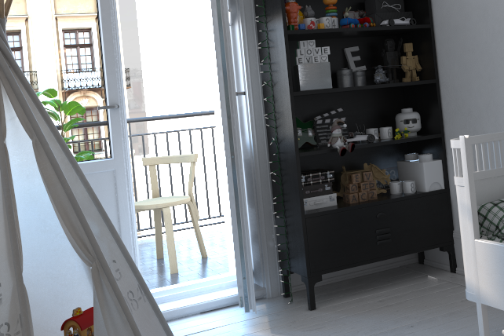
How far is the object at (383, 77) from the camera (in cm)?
384.3
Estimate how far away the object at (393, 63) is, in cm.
395.3
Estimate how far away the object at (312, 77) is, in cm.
360.5
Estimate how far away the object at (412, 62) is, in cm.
393.4
